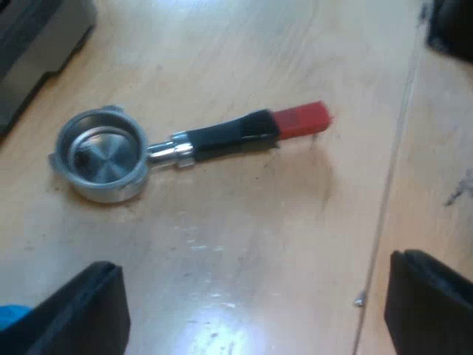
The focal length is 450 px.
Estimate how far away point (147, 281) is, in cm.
30.1
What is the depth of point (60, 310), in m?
0.09
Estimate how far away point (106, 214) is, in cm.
31.6
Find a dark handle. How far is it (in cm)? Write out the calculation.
Position in the image: (253, 132)
Edge pixels: (193, 150), (277, 125)
Span in pixels = sqrt((277 - 193)**2 + (150 - 125)**2) = 88 px
Actual span ~ 6.6 cm
Depth = focal length * actual span / span in pixels = 450 * 6.6 / 88 = 33.8 cm
